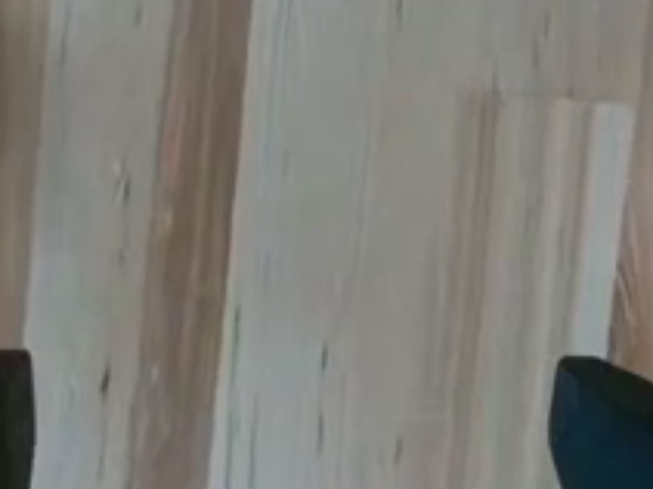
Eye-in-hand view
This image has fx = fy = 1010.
Distance of the spot at 239,75 from the lens, in centimeters?
22.0
distance from camera to the spot at 533,242, in centimeters?
23.3
Is the gap between the camera and the spot at 549,314 smaller than 30 cm? (yes/no)
Yes
Distance, the spot at 502,345 to the spot at 549,314, in centimeters?
1.3
